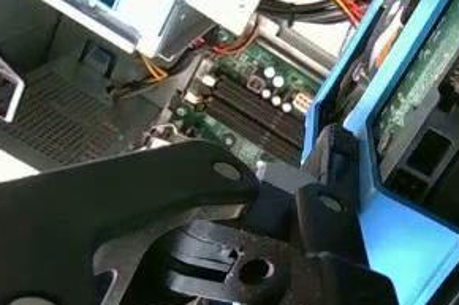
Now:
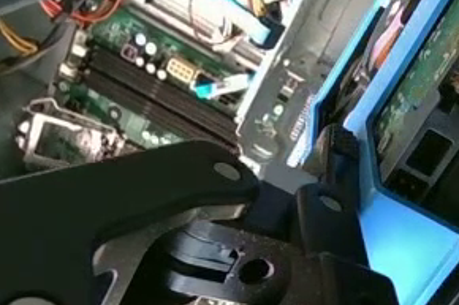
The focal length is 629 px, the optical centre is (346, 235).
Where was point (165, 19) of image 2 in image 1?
[293, 53]
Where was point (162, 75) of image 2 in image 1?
[286, 107]
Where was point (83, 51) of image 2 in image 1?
[212, 81]
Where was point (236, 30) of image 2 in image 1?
hidden
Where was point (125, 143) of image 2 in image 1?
hidden
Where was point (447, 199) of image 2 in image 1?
moved
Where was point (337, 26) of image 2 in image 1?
out of view
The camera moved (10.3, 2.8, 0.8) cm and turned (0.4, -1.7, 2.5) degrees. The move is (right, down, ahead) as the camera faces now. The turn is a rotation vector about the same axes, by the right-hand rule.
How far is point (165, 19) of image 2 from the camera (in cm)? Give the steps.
Same point in image 1: (293, 53)
Lens distortion: small
Corrected for the turn = (293, 53) rotated by (-0.4, 1.7, -2.5) degrees = (304, 60)
Shift in x = 304 - 165 = 139 px
Pixels from centre = 304 - 346 = -42 px
Depth = (focal length · move right - pixels from centre · move ahead) / shift = (629 · 10.3 - (-42) · 0.8) / 139 = (6478.7 - (-33.6)) / 139 = 6512.3 / 139 = 46.9 cm
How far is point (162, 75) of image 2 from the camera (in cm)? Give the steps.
Same point in image 1: (286, 107)
Lens distortion: small
Corrected for the turn = (286, 107) rotated by (-0.4, 1.7, -2.5) degrees = (299, 114)
Shift in x = 299 - 162 = 137 px
Pixels from centre = 299 - 346 = -47 px
Depth = (focal length · move right - pixels from centre · move ahead) / shift = (629 · 10.3 - (-47) · 0.8) / 137 = (6478.7 - (-37.6)) / 137 = 6516.3 / 137 = 47.6 cm
